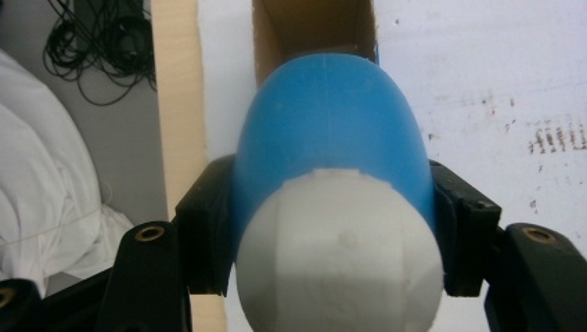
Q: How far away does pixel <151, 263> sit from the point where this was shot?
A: ~6.3 cm
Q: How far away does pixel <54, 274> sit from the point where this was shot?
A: ~121.4 cm
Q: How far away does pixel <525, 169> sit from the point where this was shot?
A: ~36.3 cm
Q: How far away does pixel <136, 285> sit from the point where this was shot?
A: ~5.7 cm
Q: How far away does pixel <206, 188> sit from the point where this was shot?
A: ~8.2 cm
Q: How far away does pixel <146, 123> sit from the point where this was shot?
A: ~118.6 cm
